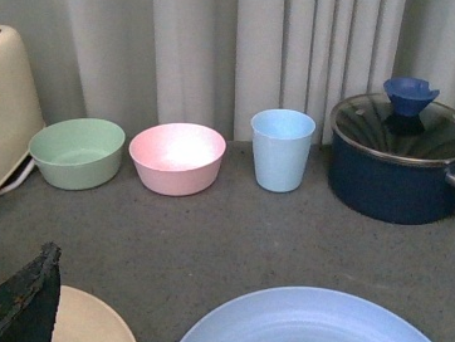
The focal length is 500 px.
Query: Verify: width of the green bowl at pixel <76, 152> > 30 cm? True or false?
Result: False.
Query: Which sits in front relative to the camera, the saucepan at pixel <405, 150> or the green bowl at pixel <76, 152>?
Result: saucepan
